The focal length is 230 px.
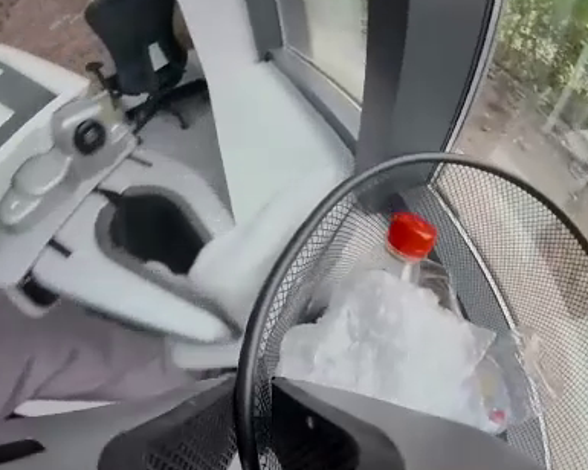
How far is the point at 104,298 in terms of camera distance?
2.84 inches

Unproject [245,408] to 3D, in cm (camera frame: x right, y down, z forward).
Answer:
(-2.0, 7.8, 8.5)

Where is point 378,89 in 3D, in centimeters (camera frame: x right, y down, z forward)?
(11.2, -18.7, 27.8)

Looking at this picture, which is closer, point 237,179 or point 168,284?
point 168,284

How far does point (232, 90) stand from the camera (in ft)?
2.380

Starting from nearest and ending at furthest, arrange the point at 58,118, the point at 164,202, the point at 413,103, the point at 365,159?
the point at 58,118
the point at 164,202
the point at 413,103
the point at 365,159

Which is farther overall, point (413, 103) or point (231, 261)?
point (413, 103)

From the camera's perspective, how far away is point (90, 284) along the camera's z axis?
2.79 inches

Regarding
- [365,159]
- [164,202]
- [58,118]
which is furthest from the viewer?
[365,159]

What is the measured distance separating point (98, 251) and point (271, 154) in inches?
19.70

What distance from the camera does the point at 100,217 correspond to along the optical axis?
85 mm

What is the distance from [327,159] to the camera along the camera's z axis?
52.4cm

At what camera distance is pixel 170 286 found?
0.092m

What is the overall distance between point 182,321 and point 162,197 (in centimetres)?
6.7

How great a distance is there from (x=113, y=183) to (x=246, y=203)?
1.202 ft

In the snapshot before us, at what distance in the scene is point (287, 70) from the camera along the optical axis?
724 millimetres

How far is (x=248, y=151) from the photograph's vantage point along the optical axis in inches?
21.52

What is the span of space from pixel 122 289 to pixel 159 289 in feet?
0.052

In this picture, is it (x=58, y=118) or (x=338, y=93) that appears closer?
(x=58, y=118)

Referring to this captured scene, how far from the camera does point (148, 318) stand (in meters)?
0.079

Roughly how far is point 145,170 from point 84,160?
0.113ft

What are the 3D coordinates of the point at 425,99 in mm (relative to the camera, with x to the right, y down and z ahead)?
(168, -170, 263)

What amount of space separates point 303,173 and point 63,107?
0.458 meters
